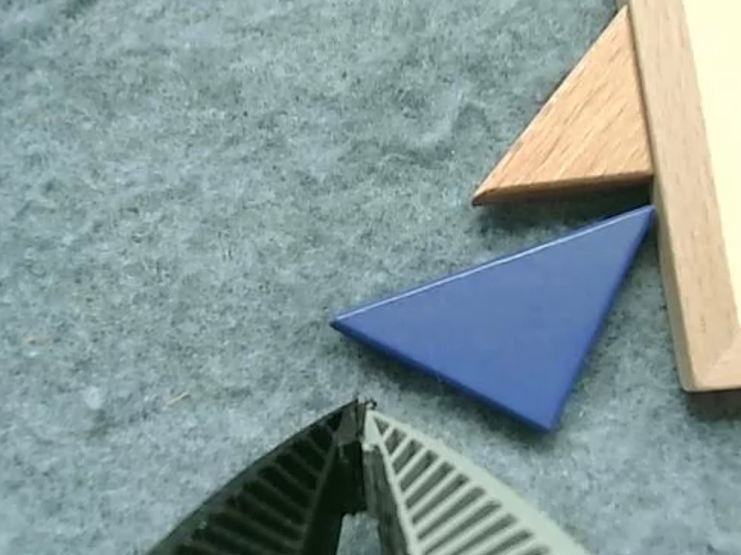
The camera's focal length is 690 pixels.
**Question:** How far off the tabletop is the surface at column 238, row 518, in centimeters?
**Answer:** Its height is 4.0 cm.

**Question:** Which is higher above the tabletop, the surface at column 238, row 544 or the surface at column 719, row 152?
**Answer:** The surface at column 238, row 544 is higher.

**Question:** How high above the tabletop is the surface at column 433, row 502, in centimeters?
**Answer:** It's 3.6 cm up.

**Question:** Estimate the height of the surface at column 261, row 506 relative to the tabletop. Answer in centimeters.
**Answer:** Its height is 3.8 cm.

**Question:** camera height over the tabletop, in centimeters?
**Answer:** The camera is at 13.8 cm.

